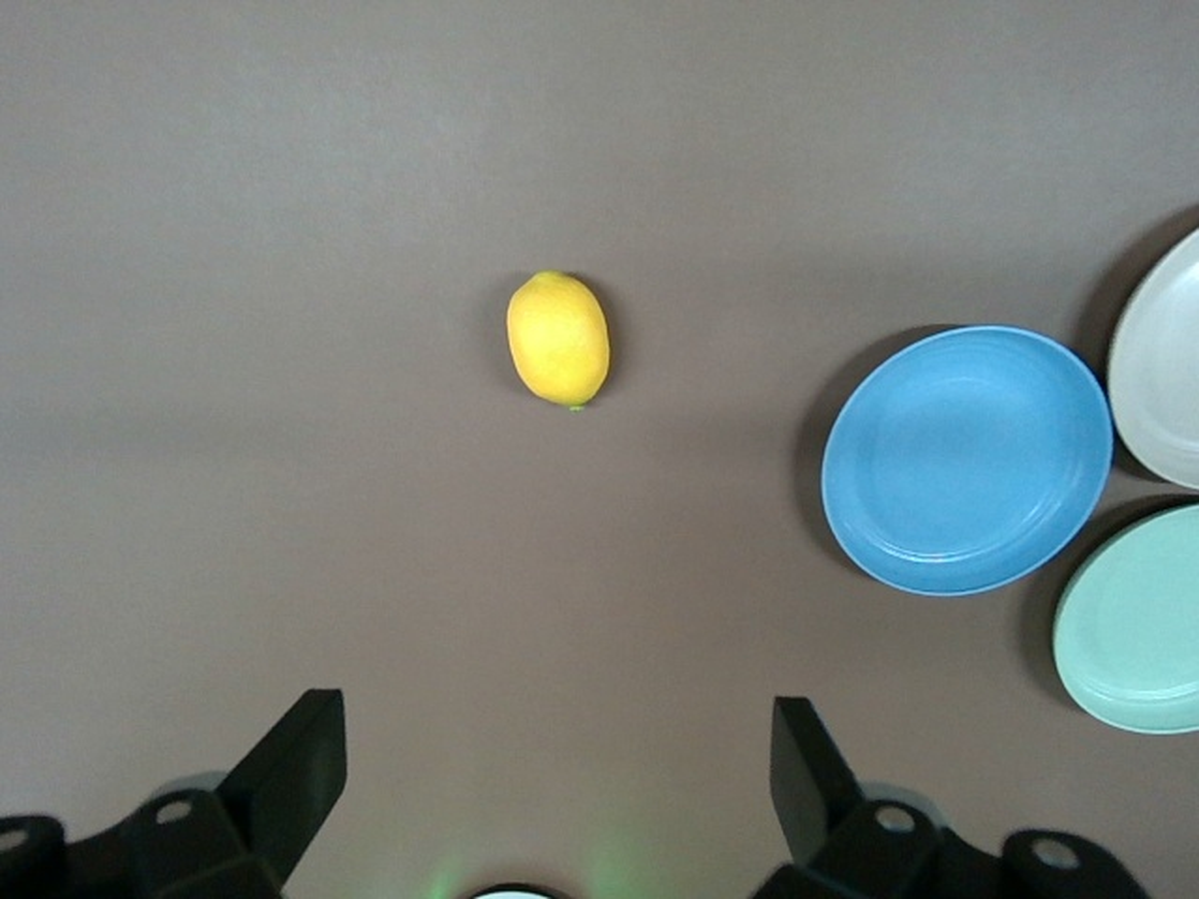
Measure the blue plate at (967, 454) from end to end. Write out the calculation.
True size: about 20.0 cm
Opposite edges: (860, 566), (1072, 354)
Size in the image = sqrt((1072 - 860)^2 + (566 - 354)^2) = 300 px
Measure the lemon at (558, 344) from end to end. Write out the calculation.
True size: about 8.3 cm
Opposite edges: (550, 272), (566, 404)
Size in the image = sqrt((566 - 550)^2 + (404 - 272)^2) = 133 px
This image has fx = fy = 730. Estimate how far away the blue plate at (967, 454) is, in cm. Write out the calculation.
Distance from the camera = focal length * true size / size in the image = 730 * 20.0 / 300 = 48.7 cm
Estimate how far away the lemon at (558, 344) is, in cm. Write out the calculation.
Distance from the camera = focal length * true size / size in the image = 730 * 8.3 / 133 = 45.6 cm
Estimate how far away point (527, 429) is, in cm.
52.1
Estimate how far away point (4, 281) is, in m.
0.49
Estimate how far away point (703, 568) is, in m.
0.55
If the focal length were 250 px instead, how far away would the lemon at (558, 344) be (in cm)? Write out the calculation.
Distance from the camera = focal length * true size / size in the image = 250 * 8.3 / 133 = 15.6 cm
